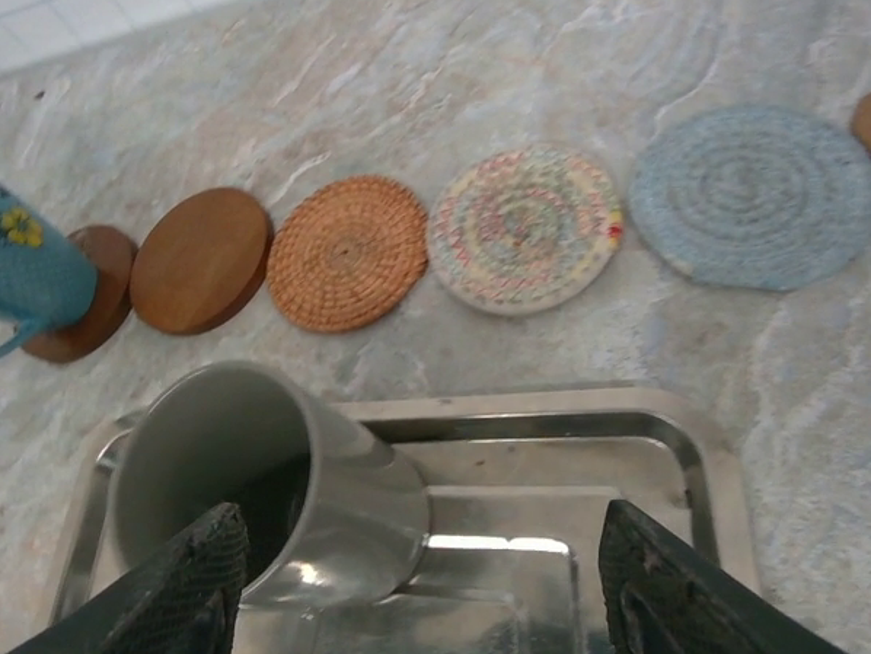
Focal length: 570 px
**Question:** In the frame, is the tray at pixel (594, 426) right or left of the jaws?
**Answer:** right

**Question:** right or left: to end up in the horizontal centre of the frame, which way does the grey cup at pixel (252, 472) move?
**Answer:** right

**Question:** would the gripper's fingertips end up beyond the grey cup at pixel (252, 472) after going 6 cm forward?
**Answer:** no

